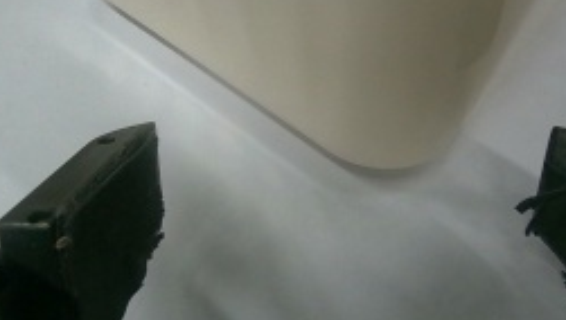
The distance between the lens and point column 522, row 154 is 5 in.
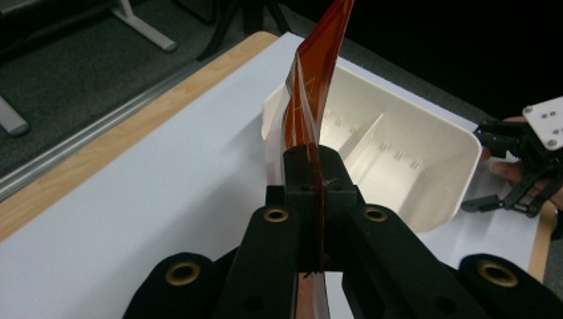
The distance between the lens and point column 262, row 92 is 19 in.
